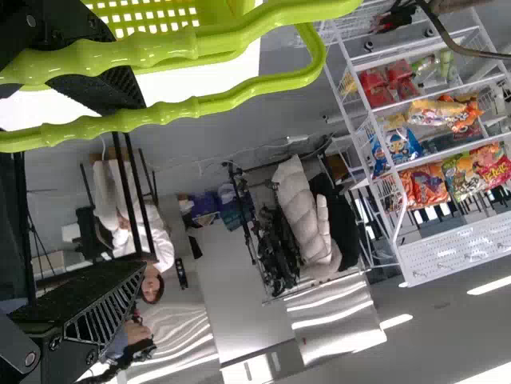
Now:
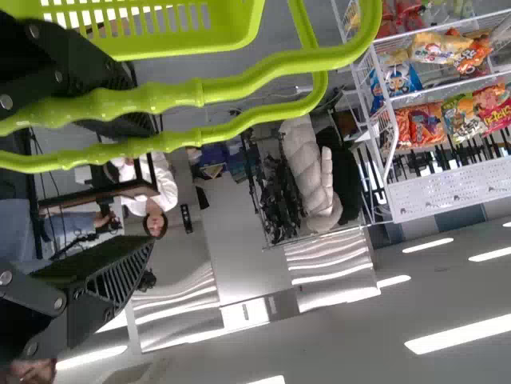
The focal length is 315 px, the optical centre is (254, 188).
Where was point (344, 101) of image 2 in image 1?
[334, 146]
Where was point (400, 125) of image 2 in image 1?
[405, 187]
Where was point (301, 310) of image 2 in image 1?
[306, 361]
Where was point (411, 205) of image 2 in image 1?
[423, 267]
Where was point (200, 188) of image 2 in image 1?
[193, 238]
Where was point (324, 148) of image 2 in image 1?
[319, 196]
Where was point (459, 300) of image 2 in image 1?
[467, 341]
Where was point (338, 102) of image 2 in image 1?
[328, 148]
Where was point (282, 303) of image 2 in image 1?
[285, 358]
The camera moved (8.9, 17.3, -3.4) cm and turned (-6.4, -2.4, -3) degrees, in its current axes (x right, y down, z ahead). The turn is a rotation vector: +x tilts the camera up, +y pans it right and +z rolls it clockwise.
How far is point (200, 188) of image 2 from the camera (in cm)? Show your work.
In image 1: (193, 238)
Lens distortion: small
With the camera's turn undone = (193, 238) rotated by (6.4, 2.4, 3) degrees = (206, 199)
Disparity in y = 199 - 188 = 11 px
Pixels from centre = 199 - 188 = 11 px
Depth = (focal length · move down - pixels from centre · move ahead) / disparity = (315 · 17.3 - 11 · (-3.4)) / 11 = (5449.5 - (-37.4)) / 11 = 5486.9 / 11 = 498.8 cm
